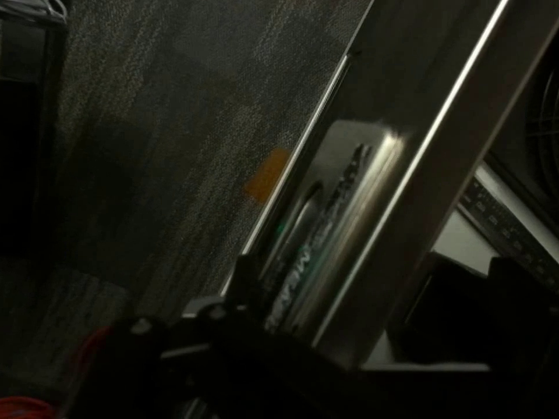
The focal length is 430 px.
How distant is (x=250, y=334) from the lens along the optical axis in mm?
103

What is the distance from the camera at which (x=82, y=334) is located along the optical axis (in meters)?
1.036

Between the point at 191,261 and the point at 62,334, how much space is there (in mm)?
341

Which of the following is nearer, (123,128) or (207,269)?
(123,128)

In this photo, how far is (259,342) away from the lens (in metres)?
0.095

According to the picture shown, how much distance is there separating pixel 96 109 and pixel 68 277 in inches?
15.15

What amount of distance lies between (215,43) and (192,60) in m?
0.061

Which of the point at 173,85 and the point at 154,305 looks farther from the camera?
the point at 154,305

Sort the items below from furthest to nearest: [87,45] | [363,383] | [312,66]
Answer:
1. [312,66]
2. [87,45]
3. [363,383]

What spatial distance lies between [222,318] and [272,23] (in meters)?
0.925

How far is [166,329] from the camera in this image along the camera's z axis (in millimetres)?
113

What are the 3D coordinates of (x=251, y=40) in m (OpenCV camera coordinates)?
(-0.060, -0.366, 0.930)

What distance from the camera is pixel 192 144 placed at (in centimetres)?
96.0

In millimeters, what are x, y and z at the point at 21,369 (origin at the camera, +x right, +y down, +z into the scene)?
(-605, 376, 1022)

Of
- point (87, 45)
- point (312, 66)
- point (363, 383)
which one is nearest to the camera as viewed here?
point (363, 383)

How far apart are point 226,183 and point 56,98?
1.258 feet

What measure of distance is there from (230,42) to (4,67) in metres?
0.423

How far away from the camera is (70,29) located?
0.846 metres

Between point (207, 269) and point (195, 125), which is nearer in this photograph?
point (195, 125)

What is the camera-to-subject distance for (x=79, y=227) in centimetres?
95.8

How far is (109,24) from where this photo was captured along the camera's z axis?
860mm

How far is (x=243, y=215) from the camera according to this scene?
1033 millimetres

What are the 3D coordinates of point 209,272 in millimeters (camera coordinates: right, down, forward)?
(-173, 155, 1059)
